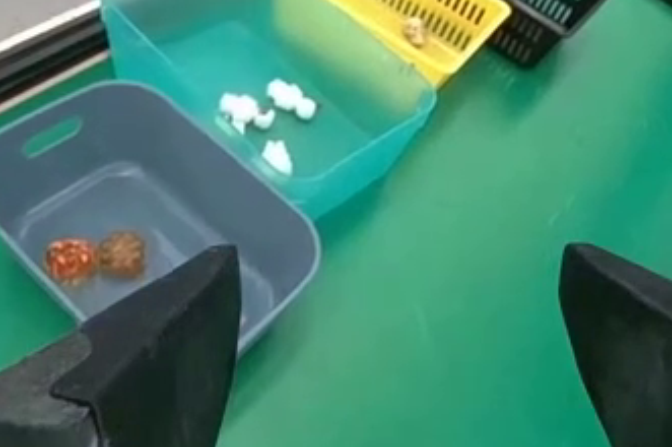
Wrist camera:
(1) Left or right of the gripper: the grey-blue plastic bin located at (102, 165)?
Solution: left
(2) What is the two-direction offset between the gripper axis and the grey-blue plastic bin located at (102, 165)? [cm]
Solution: left by 14.8; down by 7.5
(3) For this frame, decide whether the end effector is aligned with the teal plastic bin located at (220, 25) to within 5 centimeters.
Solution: no
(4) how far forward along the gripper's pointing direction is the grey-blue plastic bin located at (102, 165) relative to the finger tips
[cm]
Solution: 25.6
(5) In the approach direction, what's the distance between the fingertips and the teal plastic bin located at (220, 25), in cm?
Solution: 39.8
